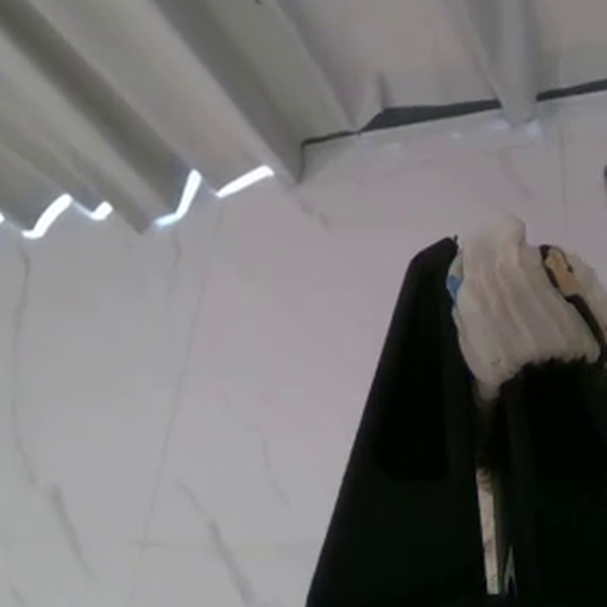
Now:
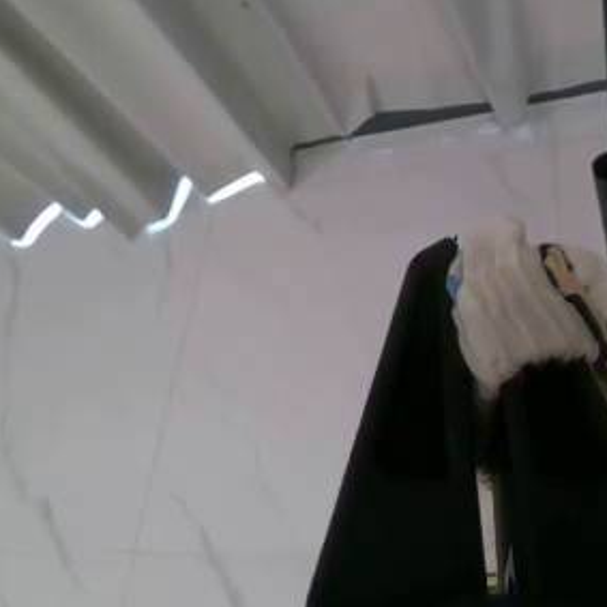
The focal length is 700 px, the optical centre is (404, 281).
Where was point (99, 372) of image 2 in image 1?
[109, 363]
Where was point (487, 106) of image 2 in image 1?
[497, 102]
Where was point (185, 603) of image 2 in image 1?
[194, 593]
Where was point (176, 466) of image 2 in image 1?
[186, 458]
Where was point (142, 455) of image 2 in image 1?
[152, 447]
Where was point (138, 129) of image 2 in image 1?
[148, 123]
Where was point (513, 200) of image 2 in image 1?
[521, 197]
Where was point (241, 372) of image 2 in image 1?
[249, 365]
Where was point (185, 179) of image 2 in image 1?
[194, 173]
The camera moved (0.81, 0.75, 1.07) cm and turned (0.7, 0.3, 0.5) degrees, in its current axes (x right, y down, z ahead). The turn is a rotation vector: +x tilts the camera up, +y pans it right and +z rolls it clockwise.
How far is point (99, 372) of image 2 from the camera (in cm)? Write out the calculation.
In image 1: (109, 363)
Lens distortion: small
Corrected for the turn = (109, 363) rotated by (-0.7, -0.3, -0.5) degrees = (105, 374)
Shift in x = 105 - 99 = 6 px, too small to triangulate
Depth by eye ≈ 148.8 cm
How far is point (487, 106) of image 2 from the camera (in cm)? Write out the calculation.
In image 1: (497, 102)
Lens distortion: small
Corrected for the turn = (497, 102) rotated by (-0.7, -0.3, -0.5) degrees = (491, 110)
Shift in x = 491 - 487 = 4 px, too small to triangulate
Depth by eye ≈ 149.3 cm
